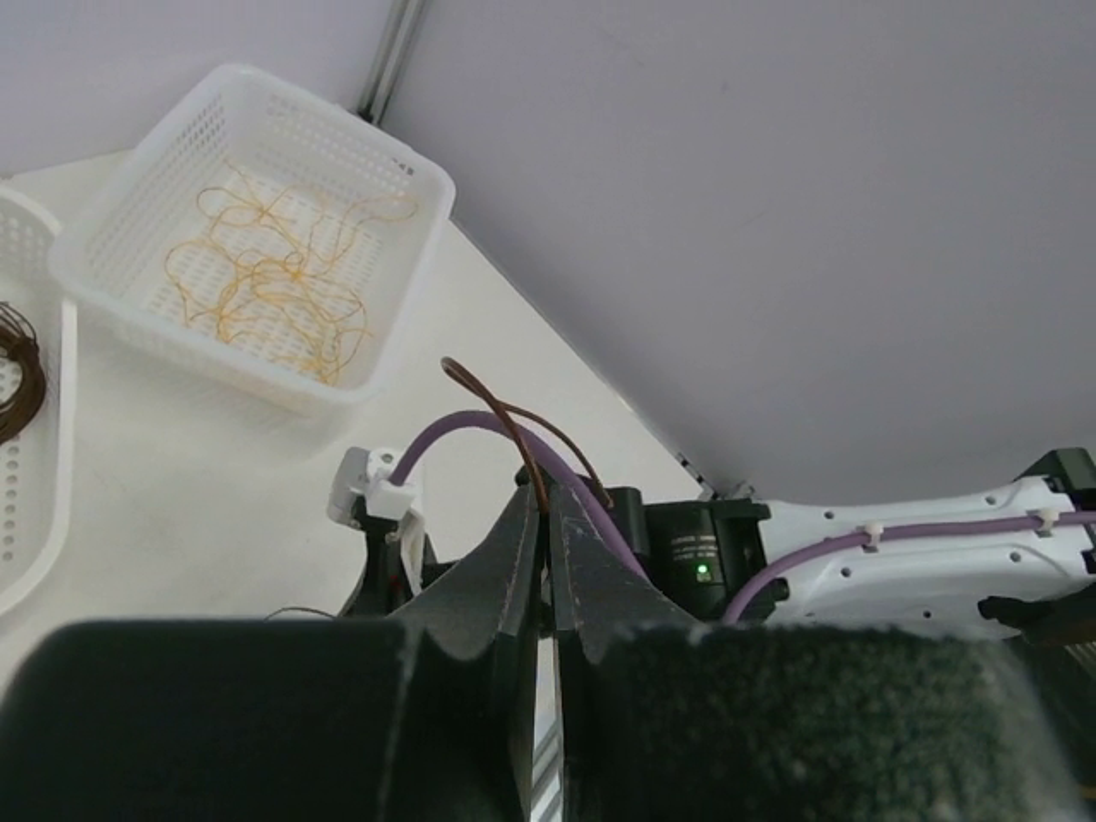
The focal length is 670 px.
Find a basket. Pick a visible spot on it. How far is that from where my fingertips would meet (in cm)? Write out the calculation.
Where the fingertips would meet: at (544, 499), depth ≈ 14.9 cm
Basket: at (249, 136), depth ≈ 73.1 cm
Ahead = object depth − fingertip depth = 73.1 − 14.9 = 58.2 cm
Right of the fingertips ≈ -33.1 cm
Down from the fingertips ≈ -33.0 cm
Straight-line distance = √(ahead² + right² + down²) = √(58.2² + (-33.1)² + (-33.0)²) = 74.6 cm
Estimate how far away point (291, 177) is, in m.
0.763
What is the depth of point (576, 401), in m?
0.832
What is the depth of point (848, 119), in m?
0.635
